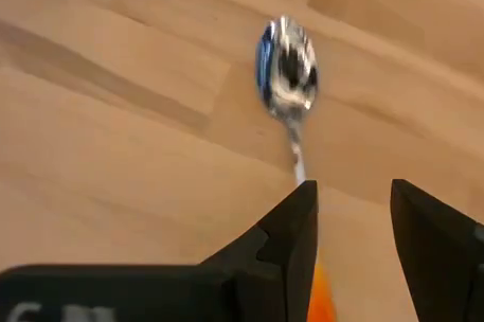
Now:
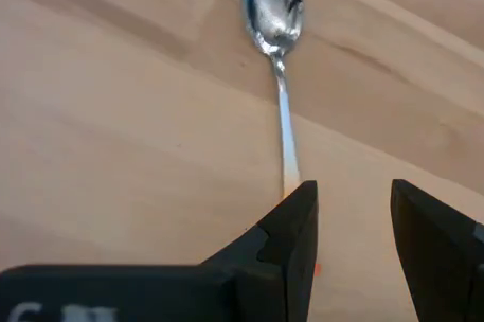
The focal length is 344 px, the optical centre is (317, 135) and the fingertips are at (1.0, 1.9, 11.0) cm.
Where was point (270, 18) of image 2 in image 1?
[284, 88]
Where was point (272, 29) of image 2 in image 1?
[287, 100]
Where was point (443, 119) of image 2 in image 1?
[466, 174]
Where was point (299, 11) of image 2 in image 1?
[312, 81]
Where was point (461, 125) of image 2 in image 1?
out of view
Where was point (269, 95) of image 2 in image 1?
[286, 164]
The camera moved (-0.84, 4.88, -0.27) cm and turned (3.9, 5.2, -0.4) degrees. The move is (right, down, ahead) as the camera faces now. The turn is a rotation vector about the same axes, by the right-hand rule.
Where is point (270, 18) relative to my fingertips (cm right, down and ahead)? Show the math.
In image 1: (284, 88)
Lens distortion: small
Without the rotation = (284, 88) rotated by (-3.9, -5.2, 0.4) degrees = (253, 111)
Parallax in y = 111 - 18 = 93 px
Pixels from centre = 111 - 135 = -24 px
Depth = (focal length * move down - pixels from centre * move ahead) / parallax = (344 * 4.88 - (-24) * (-0.27)) / 93 = (1678.72 - 6.48) / 93 = 1672.24 / 93 = 18.0 cm
Right of the camera = (x - centre x) * depth / focal length = (270 - 317) * 18.0 / 344 = -2.5 cm
Down from the camera = (y - centre y) * depth / focal length = (18 - 135) * 18.0 / 344 = -6.1 cm
From the fingertips = (right, down, depth) - fingertips = (-2.5, -6.1, 18.0) - (1.0, 1.9, 11.0) = (-3.5, -8.0, 7.0) cm
Between the fingers? no
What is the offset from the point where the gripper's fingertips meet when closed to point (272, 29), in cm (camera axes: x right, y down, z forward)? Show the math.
In image 1: (287, 100)
Lens distortion: small
Without the rotation = (287, 100) rotated by (-3.9, -5.2, 0.4) degrees = (256, 123)
Parallax in y = 123 - 29 = 94 px
Pixels from centre = 123 - 135 = -12 px
Depth = (focal length * move down - pixels from centre * move ahead) / parallax = (344 * 4.88 - (-12) * (-0.27)) / 94 = (1678.72 - 3.24) / 94 = 1675.48 / 94 = 17.8 cm
Right of the camera = (x - centre x) * depth / focal length = (272 - 317) * 17.8 / 344 = -2.3 cm
Down from the camera = (y - centre y) * depth / focal length = (29 - 135) * 17.8 / 344 = -5.5 cm
From the fingertips = (right, down, depth) - fingertips = (-2.3, -5.5, 17.8) - (1.0, 1.9, 11.0) = (-3.3, -7.4, 6.8) cm
Between the fingers? no
